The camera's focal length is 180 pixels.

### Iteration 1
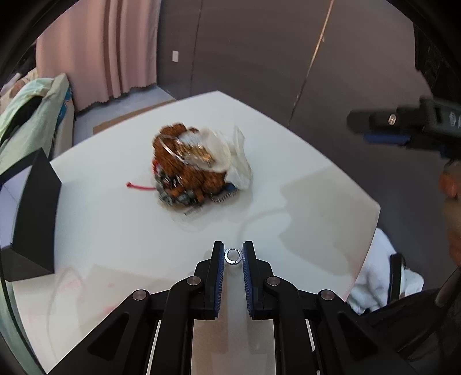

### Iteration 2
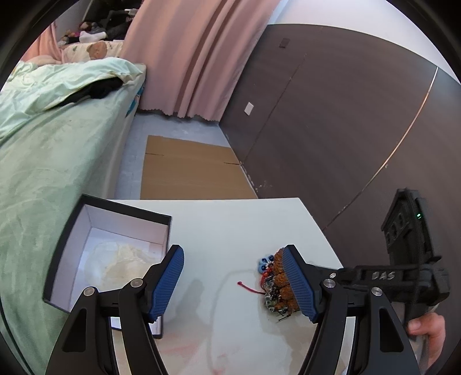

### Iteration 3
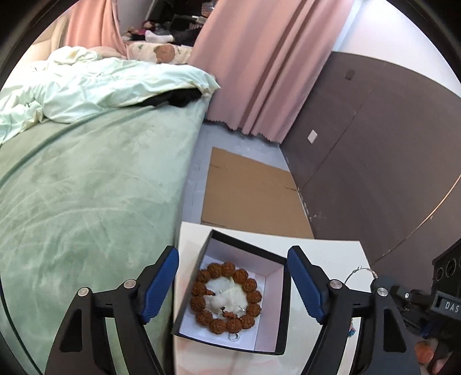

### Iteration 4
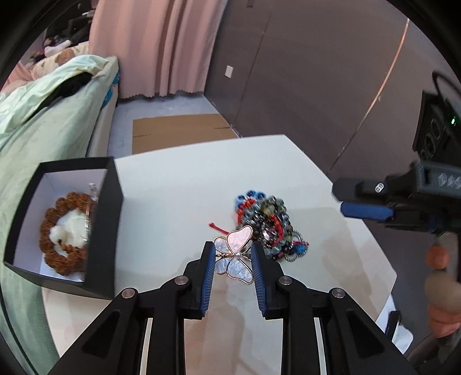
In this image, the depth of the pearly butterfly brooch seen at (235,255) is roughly 13.6 centimeters.
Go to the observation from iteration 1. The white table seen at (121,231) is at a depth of 12.8 centimeters.
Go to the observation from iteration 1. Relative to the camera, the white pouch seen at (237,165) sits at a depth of 14.5 centimeters.
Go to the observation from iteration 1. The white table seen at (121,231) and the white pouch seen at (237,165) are 11.5 centimeters apart.
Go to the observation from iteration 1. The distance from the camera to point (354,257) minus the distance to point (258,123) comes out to -10.8 centimeters.
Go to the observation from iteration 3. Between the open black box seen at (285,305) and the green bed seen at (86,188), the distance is 31.6 centimeters.
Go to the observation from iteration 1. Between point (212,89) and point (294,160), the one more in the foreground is point (294,160).
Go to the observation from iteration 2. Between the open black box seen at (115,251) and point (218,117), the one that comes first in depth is the open black box seen at (115,251).
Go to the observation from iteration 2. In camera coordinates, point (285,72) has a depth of 86.6 centimeters.
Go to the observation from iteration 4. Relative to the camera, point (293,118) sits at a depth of 70.6 centimeters.
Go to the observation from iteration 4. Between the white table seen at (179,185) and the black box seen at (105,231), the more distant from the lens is the white table.
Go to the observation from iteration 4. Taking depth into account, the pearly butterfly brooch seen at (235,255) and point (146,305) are 8.6 centimeters apart.
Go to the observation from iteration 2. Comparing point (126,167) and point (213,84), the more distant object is point (213,84).
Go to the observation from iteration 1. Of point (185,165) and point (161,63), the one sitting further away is point (161,63).
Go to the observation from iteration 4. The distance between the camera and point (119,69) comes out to 86.9 centimeters.
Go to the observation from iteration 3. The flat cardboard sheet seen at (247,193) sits 104.5 centimeters from the camera.
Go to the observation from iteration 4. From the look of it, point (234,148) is 27.3 centimeters from the camera.
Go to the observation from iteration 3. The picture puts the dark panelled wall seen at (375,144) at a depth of 65.1 centimeters.
